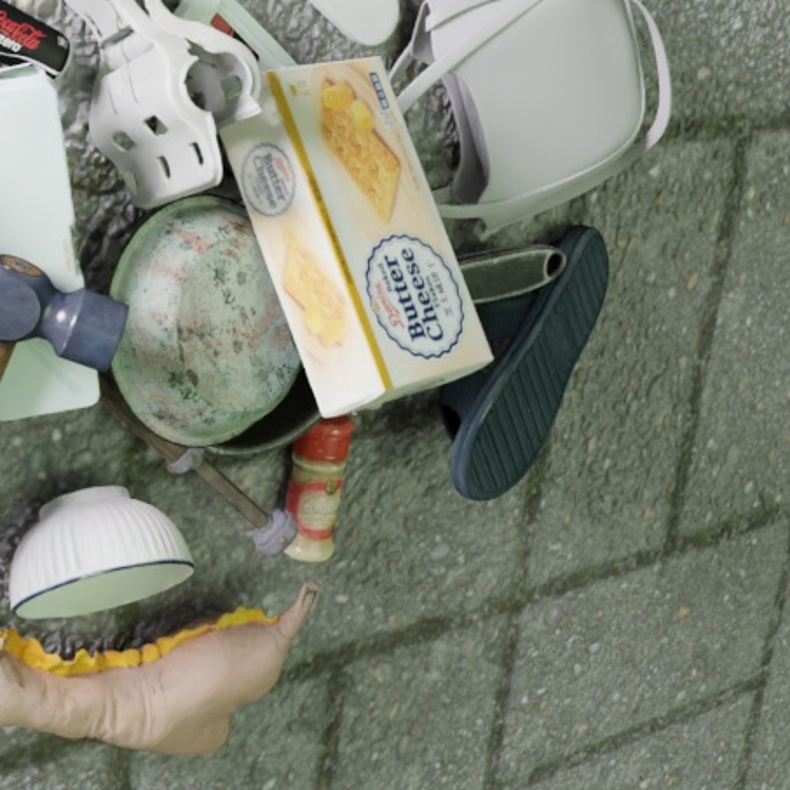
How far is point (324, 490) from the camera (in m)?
1.127
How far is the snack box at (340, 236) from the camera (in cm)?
97.6
